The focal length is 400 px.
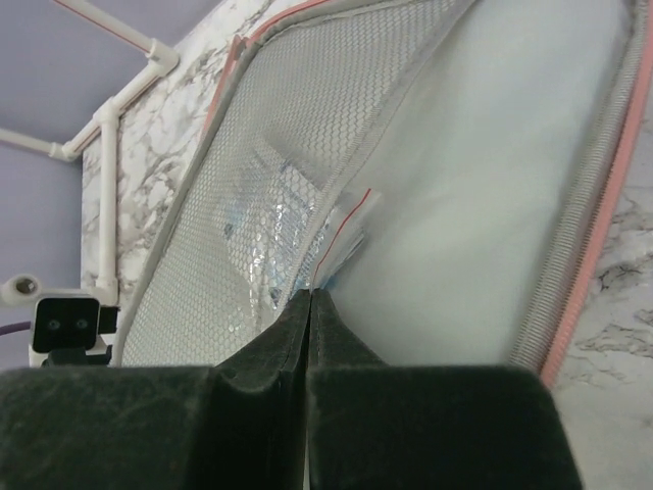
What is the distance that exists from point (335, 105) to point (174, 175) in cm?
50.6

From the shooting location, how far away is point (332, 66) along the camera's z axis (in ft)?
0.647

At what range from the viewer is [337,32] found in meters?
0.205

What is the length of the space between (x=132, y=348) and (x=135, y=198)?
1.727 feet

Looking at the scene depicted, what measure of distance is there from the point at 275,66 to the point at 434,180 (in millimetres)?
127

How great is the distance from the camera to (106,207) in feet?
2.285

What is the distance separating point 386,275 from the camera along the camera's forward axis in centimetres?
15.9

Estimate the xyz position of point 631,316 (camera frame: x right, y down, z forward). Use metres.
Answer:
(0.206, 0.048, 0.270)

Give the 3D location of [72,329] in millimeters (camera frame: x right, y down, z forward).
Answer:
(-194, 62, 300)

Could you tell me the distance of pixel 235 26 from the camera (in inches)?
23.36

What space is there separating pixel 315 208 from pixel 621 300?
242 millimetres

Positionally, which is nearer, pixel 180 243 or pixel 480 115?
pixel 480 115

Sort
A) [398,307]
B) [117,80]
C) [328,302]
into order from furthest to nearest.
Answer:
[117,80] > [398,307] > [328,302]

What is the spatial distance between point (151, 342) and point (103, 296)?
50.0cm

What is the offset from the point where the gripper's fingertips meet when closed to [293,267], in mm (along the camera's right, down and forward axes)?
(-8, -11, 12)

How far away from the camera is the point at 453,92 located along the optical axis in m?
0.164

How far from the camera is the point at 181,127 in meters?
0.637

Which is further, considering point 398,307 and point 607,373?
point 607,373

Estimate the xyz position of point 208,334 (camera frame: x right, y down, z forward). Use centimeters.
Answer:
(-5.7, 4.1, 19.0)

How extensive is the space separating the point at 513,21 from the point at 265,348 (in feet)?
0.530

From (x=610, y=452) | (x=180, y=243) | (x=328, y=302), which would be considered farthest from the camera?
(x=610, y=452)

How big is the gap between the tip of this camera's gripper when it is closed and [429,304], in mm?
43

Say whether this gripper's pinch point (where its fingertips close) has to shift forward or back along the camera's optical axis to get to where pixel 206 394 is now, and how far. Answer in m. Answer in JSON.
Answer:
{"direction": "back", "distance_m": 0.113}

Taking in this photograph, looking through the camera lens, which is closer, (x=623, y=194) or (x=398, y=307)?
(x=398, y=307)

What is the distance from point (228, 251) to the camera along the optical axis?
0.201 m

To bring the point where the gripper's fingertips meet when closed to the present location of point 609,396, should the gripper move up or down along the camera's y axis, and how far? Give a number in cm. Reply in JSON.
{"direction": "down", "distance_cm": 8.2}

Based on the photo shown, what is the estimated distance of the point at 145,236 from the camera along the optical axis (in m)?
0.648
